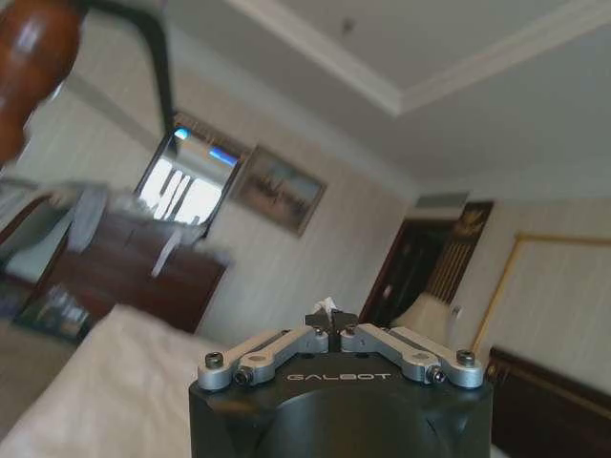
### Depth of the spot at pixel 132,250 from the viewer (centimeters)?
282.1 centimeters

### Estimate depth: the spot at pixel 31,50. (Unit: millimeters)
428 millimeters

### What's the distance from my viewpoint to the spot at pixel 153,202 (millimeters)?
3264 millimeters

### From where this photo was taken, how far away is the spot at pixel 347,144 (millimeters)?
3869 millimeters

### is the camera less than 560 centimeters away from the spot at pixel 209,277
yes

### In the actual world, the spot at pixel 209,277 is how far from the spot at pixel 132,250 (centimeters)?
61.2 centimeters

